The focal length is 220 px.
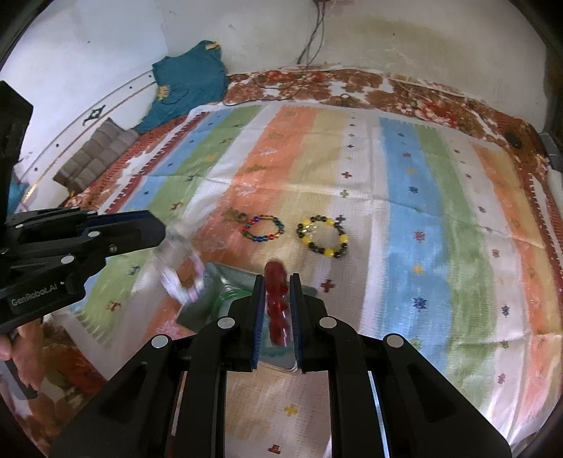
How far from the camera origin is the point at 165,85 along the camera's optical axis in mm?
800

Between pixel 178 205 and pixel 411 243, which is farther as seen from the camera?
pixel 178 205

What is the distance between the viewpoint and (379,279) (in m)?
0.27

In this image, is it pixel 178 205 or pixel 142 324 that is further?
pixel 178 205

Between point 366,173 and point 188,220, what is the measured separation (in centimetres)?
36.1

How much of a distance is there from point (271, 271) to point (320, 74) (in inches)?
37.56

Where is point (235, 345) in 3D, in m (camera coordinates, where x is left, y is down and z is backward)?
(0.017, 0.042, -0.070)

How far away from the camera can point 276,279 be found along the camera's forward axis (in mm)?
123

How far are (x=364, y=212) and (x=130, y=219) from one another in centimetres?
33.1

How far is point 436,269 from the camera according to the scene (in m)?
0.27

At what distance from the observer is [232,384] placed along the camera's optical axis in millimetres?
207

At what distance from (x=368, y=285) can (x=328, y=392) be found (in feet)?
0.49

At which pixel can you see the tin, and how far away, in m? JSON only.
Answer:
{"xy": [232, 280], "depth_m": 0.277}

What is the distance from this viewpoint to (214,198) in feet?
1.35

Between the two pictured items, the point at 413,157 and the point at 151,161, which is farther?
the point at 151,161

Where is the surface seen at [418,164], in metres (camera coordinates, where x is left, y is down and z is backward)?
(-0.317, -0.151, -0.409)

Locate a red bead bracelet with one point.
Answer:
(276, 303)

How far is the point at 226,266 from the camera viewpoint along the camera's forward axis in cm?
24.7

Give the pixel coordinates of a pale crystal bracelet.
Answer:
(181, 278)

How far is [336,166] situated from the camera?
423 mm

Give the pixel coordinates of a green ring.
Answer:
[228, 298]
